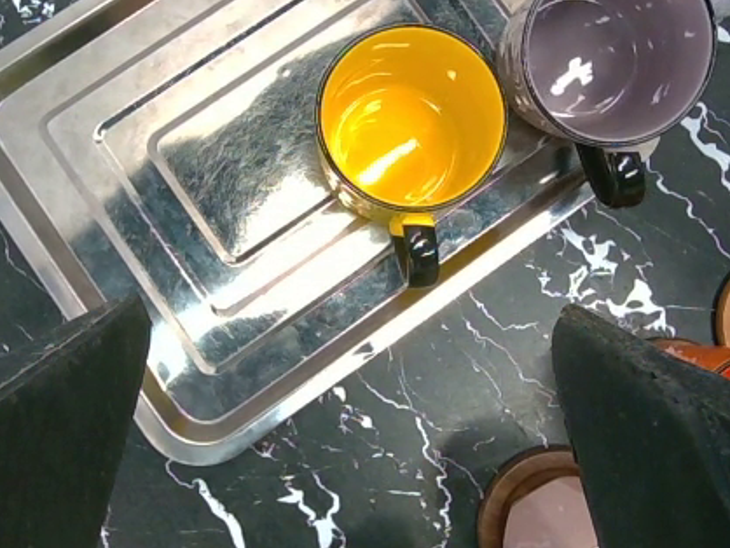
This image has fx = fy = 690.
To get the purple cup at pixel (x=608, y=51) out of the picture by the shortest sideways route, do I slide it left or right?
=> Right
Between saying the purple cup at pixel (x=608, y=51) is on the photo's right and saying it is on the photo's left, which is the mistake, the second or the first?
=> The second
